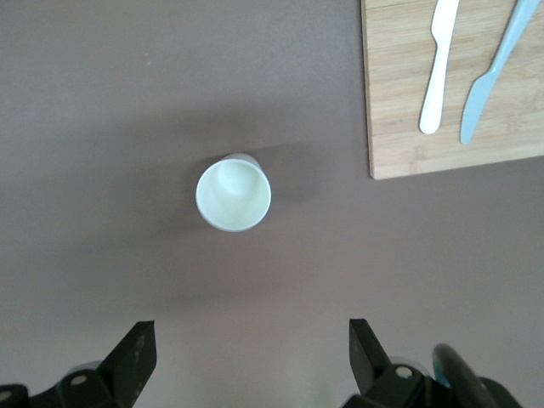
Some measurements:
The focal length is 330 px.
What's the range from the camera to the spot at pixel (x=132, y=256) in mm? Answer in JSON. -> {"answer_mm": 441}
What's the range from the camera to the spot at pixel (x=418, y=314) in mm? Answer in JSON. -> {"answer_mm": 486}
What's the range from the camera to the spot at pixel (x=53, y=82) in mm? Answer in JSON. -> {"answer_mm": 364}
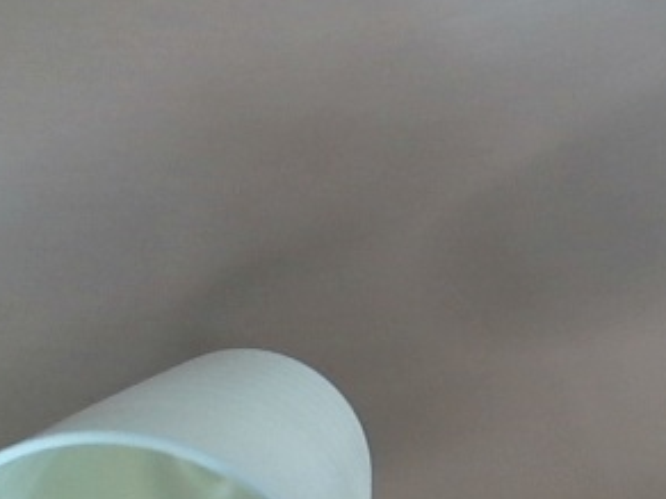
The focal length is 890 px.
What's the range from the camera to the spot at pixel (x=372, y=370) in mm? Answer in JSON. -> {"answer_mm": 314}
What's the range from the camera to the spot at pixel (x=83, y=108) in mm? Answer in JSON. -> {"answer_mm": 304}
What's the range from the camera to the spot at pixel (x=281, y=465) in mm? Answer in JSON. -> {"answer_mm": 142}
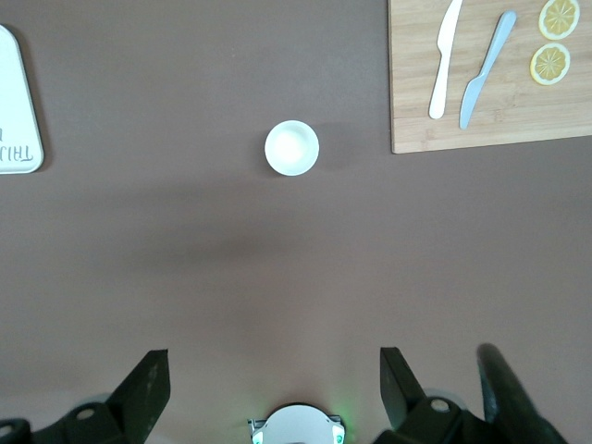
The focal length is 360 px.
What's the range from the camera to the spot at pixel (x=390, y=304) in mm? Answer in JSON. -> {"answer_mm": 657}
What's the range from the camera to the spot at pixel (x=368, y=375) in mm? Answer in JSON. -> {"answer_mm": 697}
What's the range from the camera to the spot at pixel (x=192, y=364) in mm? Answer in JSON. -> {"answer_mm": 684}
